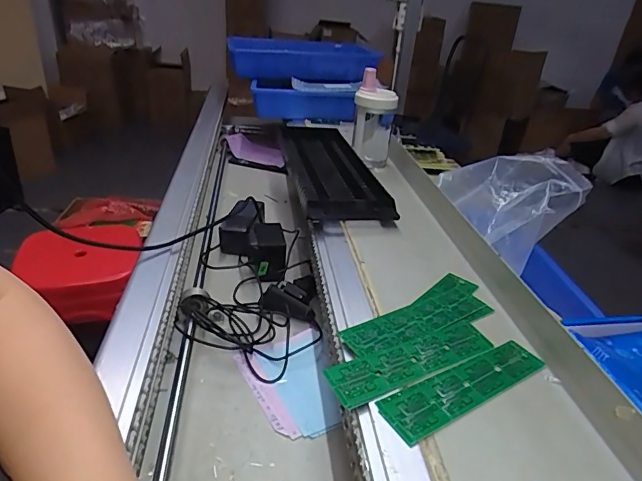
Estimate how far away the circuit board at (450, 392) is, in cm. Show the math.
Edge pixels: (392, 427), (525, 349)
Real span: about 14.3 cm
Apparent span = sqrt((525 - 392)^2 + (427 - 349)^2) = 154 px
Focal length: about 460 px
Distance from the camera = focal length * real span / apparent span = 460 * 14.3 / 154 = 42.7 cm
